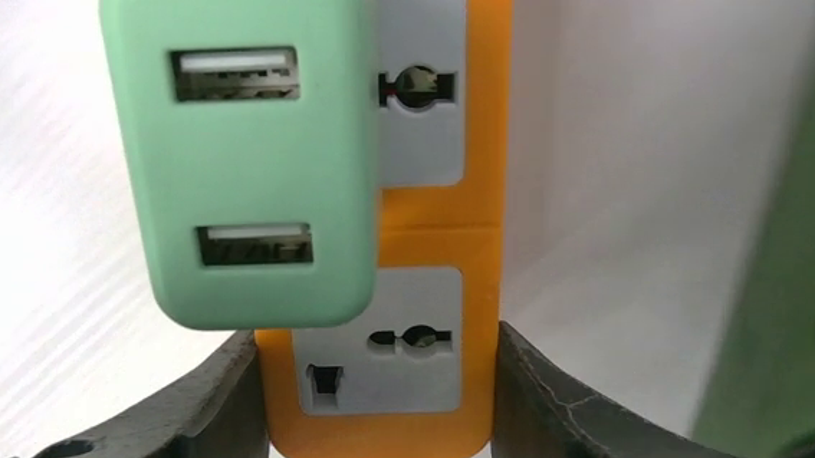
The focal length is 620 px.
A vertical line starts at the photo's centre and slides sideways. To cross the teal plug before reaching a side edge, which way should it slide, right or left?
left
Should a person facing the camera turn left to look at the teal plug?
no
